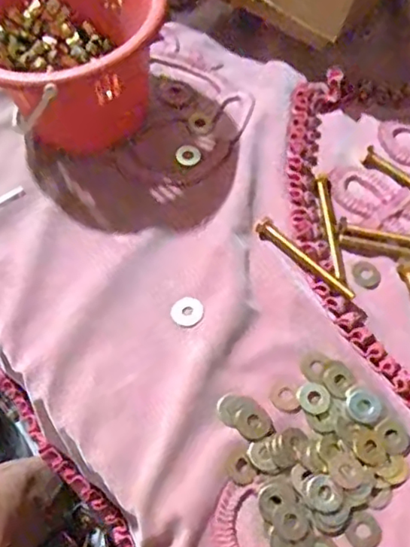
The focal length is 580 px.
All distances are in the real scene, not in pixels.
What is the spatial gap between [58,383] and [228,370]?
13.6cm

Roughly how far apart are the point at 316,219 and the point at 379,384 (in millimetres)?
155

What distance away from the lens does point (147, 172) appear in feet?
1.807

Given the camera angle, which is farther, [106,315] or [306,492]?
[106,315]

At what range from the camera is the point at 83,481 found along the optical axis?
1.657ft

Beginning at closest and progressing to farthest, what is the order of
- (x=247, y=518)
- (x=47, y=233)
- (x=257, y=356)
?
(x=247, y=518) → (x=257, y=356) → (x=47, y=233)

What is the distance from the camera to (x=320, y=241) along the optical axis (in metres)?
0.509

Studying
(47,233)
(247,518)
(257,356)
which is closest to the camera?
(247,518)

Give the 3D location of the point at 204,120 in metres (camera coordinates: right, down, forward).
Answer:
(-0.001, -0.154, 0.592)

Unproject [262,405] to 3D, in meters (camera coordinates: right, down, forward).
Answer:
(0.044, 0.101, 0.443)

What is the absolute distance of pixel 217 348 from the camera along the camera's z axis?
1.529ft

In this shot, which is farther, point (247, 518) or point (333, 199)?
point (333, 199)

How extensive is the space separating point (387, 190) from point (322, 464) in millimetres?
263

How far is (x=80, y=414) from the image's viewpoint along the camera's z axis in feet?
1.461

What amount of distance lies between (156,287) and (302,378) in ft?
0.469

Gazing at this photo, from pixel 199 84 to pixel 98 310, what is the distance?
27.1 cm

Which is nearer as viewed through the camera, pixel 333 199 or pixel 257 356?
pixel 257 356

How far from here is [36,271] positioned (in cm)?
51.0

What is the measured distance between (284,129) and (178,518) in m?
0.368

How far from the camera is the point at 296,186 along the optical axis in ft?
1.748

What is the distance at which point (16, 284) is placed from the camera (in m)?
0.506

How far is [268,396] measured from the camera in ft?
1.465

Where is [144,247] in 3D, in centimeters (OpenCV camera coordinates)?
(-5.4, -2.3, 51.5)
